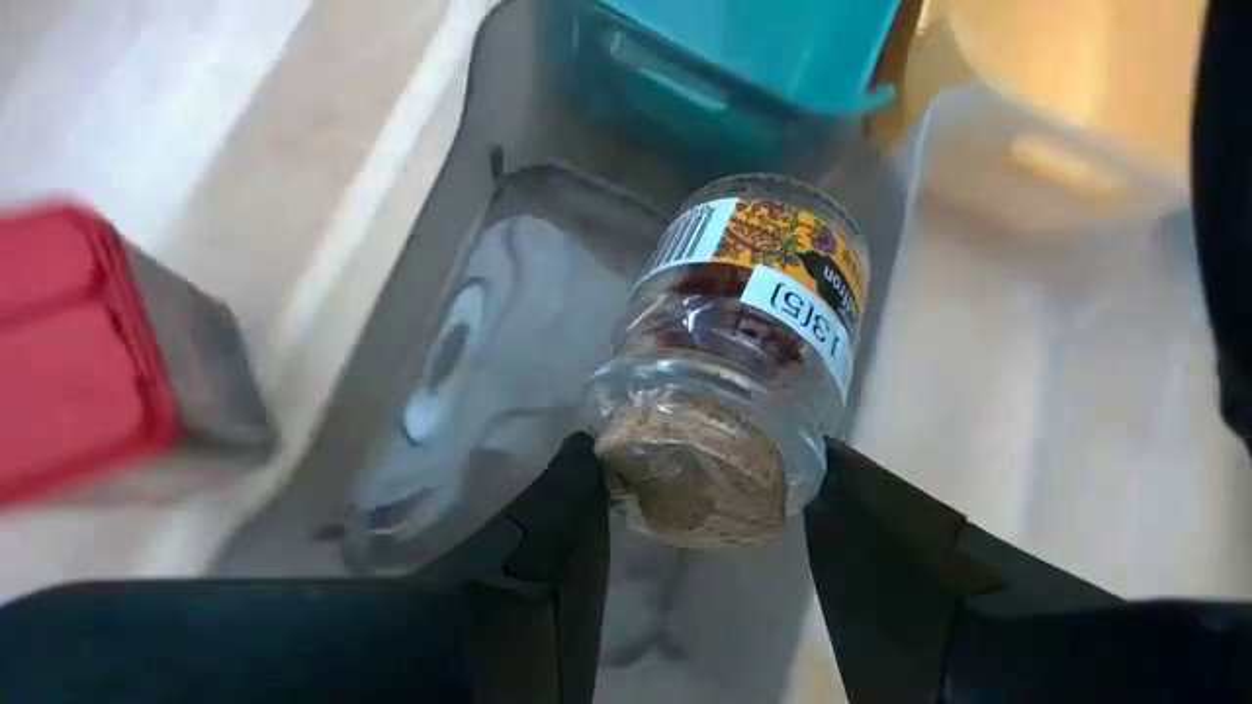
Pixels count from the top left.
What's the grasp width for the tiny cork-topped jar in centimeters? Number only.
4

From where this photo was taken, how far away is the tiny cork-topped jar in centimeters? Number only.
9

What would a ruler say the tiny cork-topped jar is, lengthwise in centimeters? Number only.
6

